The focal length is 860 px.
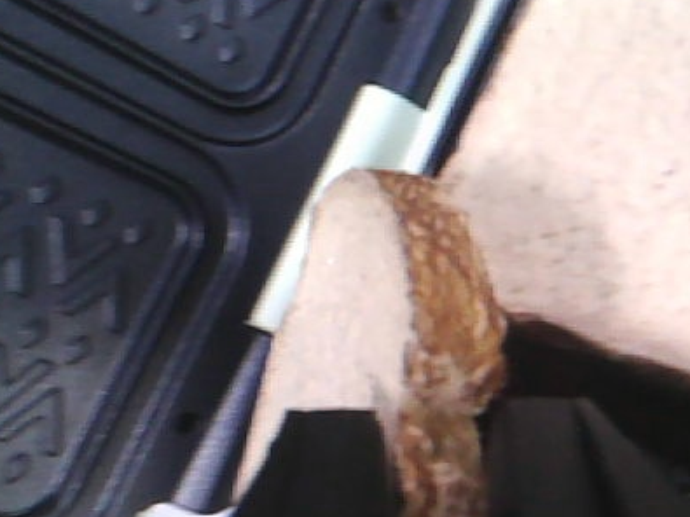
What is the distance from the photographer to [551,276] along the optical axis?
0.163 m

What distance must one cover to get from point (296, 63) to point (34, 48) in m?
0.067

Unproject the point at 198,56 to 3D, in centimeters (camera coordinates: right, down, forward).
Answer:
(-3.9, -5.4, 23.3)

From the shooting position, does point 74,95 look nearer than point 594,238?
No

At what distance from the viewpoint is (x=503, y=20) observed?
0.238 m

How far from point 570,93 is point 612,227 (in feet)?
0.124

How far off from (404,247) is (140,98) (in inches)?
5.18

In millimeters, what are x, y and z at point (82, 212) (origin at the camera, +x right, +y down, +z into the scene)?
(-67, -12, 227)

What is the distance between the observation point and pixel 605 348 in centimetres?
15.0

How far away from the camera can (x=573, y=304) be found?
15.6 cm

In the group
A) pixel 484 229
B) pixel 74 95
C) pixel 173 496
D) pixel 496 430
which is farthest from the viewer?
pixel 173 496

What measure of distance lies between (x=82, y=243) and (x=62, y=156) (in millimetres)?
23

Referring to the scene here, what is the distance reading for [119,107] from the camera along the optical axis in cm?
22.7

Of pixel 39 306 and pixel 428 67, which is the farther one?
pixel 428 67

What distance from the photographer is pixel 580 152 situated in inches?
6.72

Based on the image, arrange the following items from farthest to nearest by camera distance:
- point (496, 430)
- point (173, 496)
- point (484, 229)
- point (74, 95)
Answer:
point (173, 496), point (74, 95), point (484, 229), point (496, 430)

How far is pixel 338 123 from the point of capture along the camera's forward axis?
248mm

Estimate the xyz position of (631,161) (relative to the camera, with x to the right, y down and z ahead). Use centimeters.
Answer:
(5.4, -1.8, 16.0)

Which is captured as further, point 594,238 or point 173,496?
point 173,496

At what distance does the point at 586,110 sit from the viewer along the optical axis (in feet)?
0.572

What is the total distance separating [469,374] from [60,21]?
154 millimetres

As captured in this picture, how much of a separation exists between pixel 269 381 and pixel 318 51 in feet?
0.322

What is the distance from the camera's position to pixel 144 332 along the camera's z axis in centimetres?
23.7
